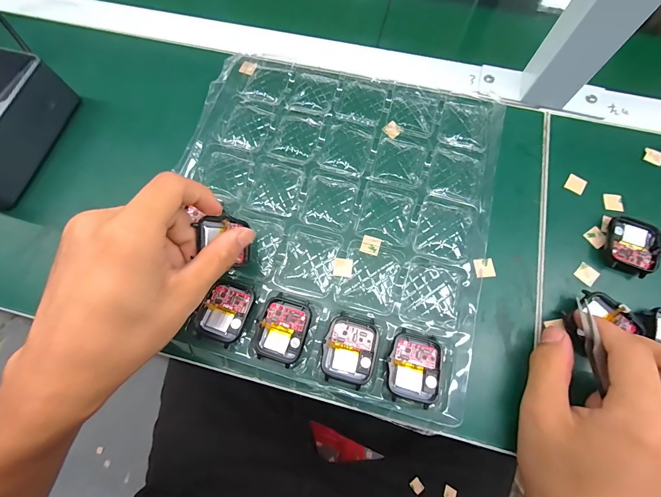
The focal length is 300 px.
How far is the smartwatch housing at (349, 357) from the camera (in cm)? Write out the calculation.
Edges: (356, 319), (342, 381)
Actual size ≈ 4.7 cm
Size in the image = √((356 - 342)² + (381 - 319)²) = 64 px
Depth = focal length · actual size / size in the image = 300 · 4.7 / 64 = 22.0 cm
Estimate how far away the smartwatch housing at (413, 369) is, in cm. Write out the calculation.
Edges: (413, 335), (414, 401)
Actual size ≈ 4.7 cm
Size in the image = √((414 - 413)² + (401 - 335)²) = 66 px
Depth = focal length · actual size / size in the image = 300 · 4.7 / 66 = 21.4 cm
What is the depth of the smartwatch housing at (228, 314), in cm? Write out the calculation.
Edges: (237, 284), (212, 339)
Actual size ≈ 4.6 cm
Size in the image = √((237 - 212)² + (339 - 284)²) = 60 px
Depth = focal length · actual size / size in the image = 300 · 4.6 / 60 = 23.0 cm
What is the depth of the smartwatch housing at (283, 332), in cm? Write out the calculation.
Edges: (293, 301), (274, 360)
Actual size ≈ 4.6 cm
Size in the image = √((293 - 274)² + (360 - 301)²) = 62 px
Depth = focal length · actual size / size in the image = 300 · 4.6 / 62 = 22.3 cm
